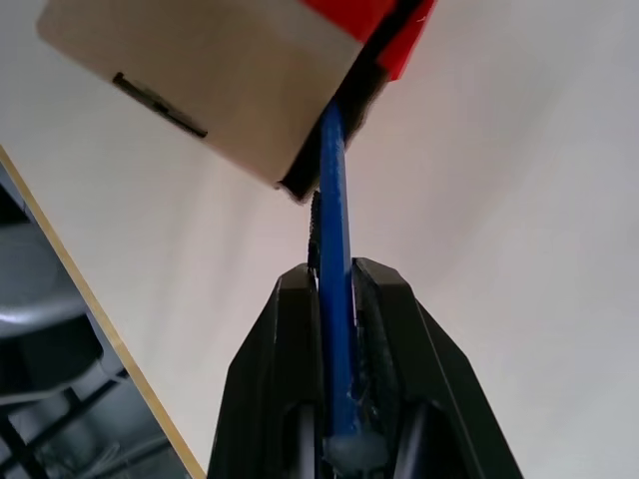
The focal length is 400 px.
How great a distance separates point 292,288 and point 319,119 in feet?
0.20

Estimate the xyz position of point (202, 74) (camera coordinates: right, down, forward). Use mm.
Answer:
(-34, -49, 117)

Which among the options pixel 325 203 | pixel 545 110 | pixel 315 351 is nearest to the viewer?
pixel 315 351

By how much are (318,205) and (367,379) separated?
0.04 meters

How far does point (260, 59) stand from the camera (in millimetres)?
117

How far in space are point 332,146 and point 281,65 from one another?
1.37 inches

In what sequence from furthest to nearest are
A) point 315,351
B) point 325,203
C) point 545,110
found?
1. point 545,110
2. point 325,203
3. point 315,351

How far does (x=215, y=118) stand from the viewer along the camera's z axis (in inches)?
4.72

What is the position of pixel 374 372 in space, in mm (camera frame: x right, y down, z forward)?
(10, 23, 67)

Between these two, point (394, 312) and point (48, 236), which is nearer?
point (394, 312)

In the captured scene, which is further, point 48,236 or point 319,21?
point 48,236

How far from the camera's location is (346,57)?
0.12 metres

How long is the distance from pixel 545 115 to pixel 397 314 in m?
0.17

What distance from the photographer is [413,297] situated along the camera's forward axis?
74 mm

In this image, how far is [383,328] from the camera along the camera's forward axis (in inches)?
2.64

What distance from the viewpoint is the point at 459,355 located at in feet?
0.21

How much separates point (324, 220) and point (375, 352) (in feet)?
0.11

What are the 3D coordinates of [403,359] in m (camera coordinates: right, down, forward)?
(0.014, 0.019, 0.062)

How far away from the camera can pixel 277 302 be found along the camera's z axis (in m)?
0.07

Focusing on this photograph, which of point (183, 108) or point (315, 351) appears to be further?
point (183, 108)

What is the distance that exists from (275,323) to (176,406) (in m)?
0.19

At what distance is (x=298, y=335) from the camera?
0.07 metres

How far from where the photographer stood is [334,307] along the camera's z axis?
2.95 inches
